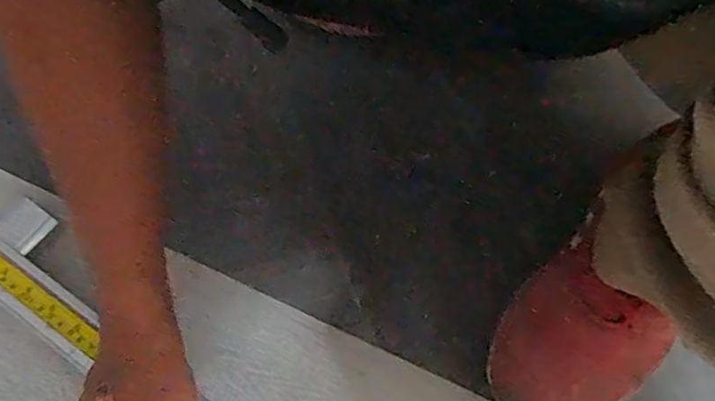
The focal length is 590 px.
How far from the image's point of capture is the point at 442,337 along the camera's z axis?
18.60 inches

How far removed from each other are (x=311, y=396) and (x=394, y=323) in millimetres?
90

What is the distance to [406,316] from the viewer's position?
482 mm

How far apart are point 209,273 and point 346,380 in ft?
0.467

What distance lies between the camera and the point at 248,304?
47.6cm

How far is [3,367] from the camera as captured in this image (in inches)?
17.27

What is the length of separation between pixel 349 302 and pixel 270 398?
0.100m

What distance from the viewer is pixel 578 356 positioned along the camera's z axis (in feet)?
1.395

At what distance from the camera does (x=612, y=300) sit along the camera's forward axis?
427mm

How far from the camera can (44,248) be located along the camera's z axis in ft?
1.537

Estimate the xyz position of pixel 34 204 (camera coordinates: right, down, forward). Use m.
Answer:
(-0.281, 0.003, 0.485)

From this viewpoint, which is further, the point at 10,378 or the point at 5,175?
the point at 5,175

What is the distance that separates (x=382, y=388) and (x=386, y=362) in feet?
0.067

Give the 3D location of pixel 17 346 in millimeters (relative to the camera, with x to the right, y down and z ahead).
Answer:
(-275, 118, 444)

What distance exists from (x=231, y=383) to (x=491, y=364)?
20.0 centimetres

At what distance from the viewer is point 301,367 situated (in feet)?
1.496

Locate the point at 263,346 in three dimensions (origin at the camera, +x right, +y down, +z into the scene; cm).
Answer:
(-7.7, 11.8, 46.4)

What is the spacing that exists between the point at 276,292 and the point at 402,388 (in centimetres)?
12.7

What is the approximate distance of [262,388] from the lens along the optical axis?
44.8cm
